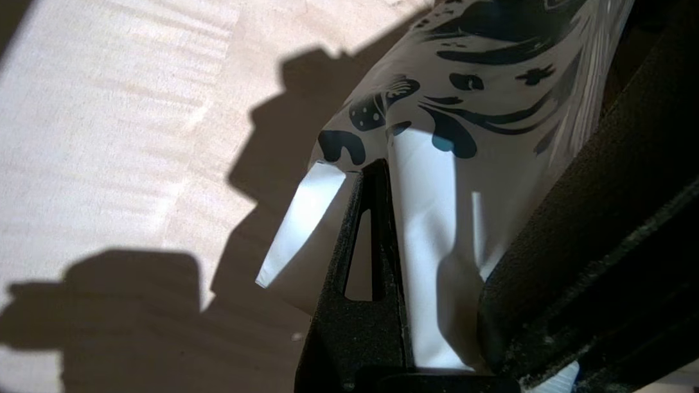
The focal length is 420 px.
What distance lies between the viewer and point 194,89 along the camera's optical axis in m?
0.207

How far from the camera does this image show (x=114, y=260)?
0.177m

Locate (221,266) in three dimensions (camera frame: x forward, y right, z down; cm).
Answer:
(19.7, -6.0, 3.3)

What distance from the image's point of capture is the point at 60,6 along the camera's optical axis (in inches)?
7.34

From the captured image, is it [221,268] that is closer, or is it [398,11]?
[221,268]

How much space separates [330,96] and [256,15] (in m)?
0.060

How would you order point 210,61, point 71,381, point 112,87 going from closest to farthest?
point 71,381 < point 112,87 < point 210,61

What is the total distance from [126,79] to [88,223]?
6.9 centimetres

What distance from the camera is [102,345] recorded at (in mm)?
169

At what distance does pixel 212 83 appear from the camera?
0.212 m

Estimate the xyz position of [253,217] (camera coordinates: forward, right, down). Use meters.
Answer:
(0.209, -0.048, 0.010)

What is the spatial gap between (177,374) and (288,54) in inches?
6.70

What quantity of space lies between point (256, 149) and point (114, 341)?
10.6cm

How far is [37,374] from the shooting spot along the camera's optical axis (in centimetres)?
15.8

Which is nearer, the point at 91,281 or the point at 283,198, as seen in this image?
the point at 91,281

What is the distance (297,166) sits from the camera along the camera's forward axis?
0.736ft

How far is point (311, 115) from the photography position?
234 millimetres
